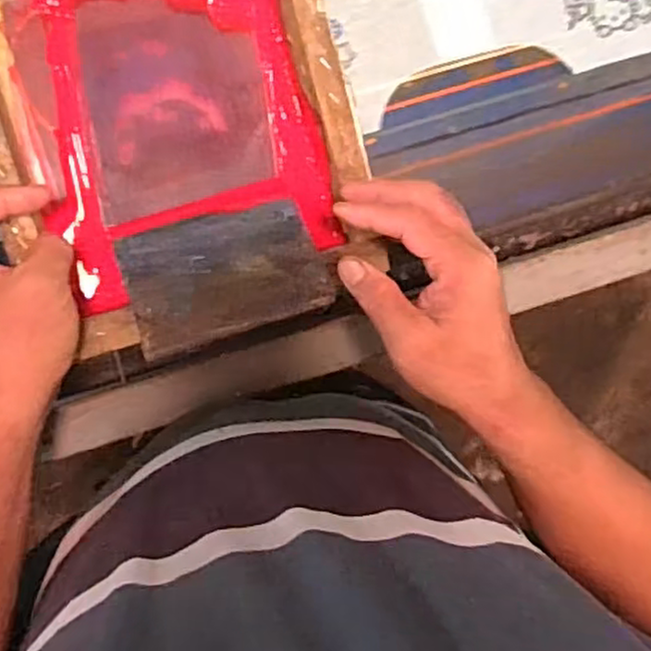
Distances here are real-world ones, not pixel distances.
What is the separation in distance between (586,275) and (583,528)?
0.210 meters

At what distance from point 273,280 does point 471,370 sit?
13.6cm

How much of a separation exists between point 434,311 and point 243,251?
0.434ft

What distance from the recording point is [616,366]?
1.589 meters

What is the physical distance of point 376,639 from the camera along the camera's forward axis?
0.982ft

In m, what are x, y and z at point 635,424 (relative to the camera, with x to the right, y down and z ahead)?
(0.665, 0.213, 1.550)

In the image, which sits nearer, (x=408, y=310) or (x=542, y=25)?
(x=408, y=310)

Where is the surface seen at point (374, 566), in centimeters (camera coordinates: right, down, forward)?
(2.3, 11.3, 33.6)

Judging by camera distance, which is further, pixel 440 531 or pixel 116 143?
pixel 116 143

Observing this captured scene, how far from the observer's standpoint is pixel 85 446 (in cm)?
50.1

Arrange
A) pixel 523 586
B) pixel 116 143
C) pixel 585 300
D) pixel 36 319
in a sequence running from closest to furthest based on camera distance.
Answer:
pixel 523 586, pixel 36 319, pixel 116 143, pixel 585 300

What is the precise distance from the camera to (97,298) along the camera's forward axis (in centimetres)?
47.3

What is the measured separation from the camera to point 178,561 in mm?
358

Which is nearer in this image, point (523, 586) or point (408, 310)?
point (523, 586)

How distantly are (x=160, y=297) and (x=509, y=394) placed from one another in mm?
220

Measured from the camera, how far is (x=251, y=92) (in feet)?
1.615

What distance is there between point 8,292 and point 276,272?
0.159 meters

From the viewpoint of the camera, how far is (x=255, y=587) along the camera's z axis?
32.9 centimetres

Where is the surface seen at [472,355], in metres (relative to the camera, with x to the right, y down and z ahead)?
(0.083, 0.017, 0.405)

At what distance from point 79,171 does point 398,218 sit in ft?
0.723

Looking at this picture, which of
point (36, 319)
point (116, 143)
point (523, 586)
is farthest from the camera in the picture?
point (116, 143)

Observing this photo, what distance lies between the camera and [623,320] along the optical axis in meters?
1.578

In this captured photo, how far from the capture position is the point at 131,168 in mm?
484
